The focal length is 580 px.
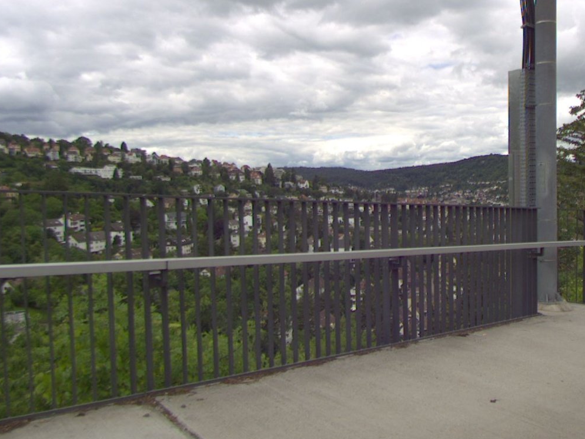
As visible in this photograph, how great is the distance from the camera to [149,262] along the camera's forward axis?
388 cm

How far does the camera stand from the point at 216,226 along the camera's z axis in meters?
4.27

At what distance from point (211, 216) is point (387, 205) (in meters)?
1.74

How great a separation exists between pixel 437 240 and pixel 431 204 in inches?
13.5

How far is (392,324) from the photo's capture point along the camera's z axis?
64491 millimetres

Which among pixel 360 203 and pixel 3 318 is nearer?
pixel 360 203

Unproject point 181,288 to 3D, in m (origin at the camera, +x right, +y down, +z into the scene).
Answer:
(-0.76, 0.46, 4.25)

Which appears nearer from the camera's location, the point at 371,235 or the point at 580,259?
the point at 371,235

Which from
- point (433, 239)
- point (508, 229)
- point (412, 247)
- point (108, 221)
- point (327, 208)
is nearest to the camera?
point (108, 221)

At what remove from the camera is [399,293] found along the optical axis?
5.43 m

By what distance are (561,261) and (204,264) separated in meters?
5.77

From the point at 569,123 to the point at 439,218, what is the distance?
28.9m

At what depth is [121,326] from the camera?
16.4m

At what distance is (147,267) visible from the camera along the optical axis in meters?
3.84

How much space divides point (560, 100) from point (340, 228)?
413cm

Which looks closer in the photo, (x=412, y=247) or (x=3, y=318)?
(x=412, y=247)

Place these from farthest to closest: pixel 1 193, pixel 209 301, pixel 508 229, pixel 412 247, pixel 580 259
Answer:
pixel 209 301 > pixel 580 259 > pixel 508 229 > pixel 412 247 > pixel 1 193

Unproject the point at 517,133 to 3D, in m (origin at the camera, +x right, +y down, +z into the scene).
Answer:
(3.02, -1.10, 7.50)

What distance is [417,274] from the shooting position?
217 inches

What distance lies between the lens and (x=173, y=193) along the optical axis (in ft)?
13.4

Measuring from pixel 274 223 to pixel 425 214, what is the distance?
1.65 metres

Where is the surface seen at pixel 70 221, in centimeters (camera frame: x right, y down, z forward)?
(-130, 1, 371)

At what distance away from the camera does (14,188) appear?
3567 millimetres
